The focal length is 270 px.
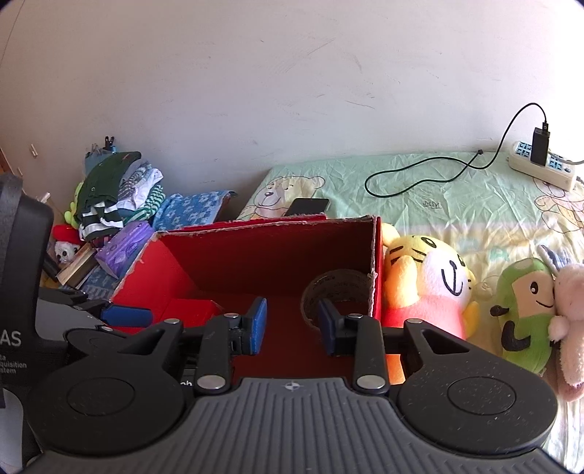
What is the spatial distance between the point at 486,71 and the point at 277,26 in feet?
1.46

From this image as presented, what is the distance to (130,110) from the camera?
2.219ft

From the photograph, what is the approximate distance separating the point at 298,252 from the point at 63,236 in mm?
944

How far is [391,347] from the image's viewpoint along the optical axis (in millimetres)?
86

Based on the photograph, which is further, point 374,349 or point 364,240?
point 364,240

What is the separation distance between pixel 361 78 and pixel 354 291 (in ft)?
1.42

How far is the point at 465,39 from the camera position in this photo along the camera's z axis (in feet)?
1.14

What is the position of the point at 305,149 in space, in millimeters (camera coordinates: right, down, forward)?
(30, -210, 640)

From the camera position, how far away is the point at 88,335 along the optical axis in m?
0.10

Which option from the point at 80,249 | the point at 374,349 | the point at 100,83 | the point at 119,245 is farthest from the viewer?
the point at 80,249

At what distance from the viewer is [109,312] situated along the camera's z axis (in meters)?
0.17

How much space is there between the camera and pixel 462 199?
404 mm

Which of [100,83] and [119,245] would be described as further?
[100,83]

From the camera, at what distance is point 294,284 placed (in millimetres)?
340

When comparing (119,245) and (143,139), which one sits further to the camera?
(143,139)

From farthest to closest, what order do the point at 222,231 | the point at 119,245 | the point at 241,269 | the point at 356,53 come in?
the point at 119,245 > the point at 356,53 > the point at 241,269 > the point at 222,231

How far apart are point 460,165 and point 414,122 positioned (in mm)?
137

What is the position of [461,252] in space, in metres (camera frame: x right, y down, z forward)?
(0.233, 0.023, 0.328)

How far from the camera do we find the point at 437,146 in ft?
1.74

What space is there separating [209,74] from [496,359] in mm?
708

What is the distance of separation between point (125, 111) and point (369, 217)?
2.770ft

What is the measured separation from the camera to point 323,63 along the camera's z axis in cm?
48.4

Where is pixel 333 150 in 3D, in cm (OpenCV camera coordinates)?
(9.5, -20.3, 62.3)
